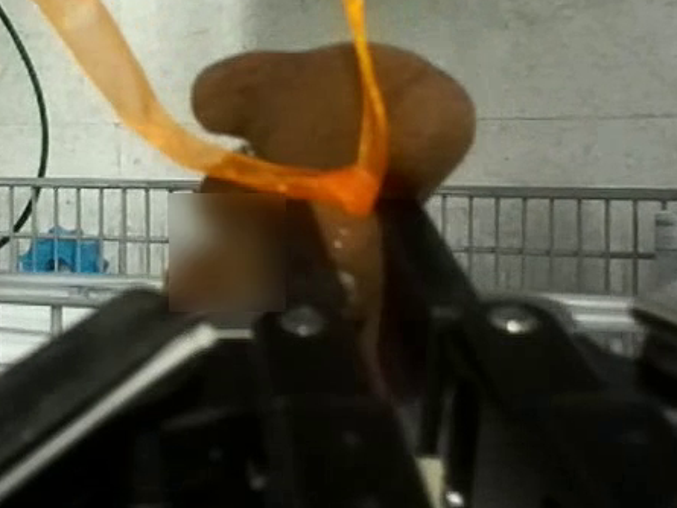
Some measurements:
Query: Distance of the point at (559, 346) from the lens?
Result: approximately 127 mm
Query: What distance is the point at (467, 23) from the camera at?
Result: approximately 1032 mm
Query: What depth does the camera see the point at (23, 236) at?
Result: approximately 1063 mm
